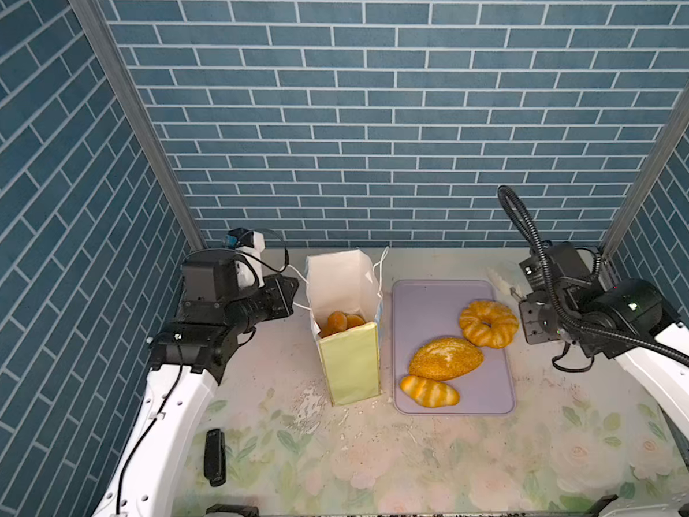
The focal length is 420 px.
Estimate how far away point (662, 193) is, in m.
1.041
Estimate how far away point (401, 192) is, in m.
1.134
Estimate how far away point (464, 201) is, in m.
1.156
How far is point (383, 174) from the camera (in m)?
1.089
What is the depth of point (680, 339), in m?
0.448
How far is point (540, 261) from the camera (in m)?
0.520
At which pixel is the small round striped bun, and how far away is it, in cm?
(342, 320), 98.2 cm
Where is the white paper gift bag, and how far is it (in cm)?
(339, 281), 88.6 cm
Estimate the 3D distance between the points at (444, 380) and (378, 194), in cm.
51.5
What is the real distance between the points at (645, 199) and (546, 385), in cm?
57.1
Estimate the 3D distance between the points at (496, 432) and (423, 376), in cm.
19.3
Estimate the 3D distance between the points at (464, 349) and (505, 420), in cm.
17.4
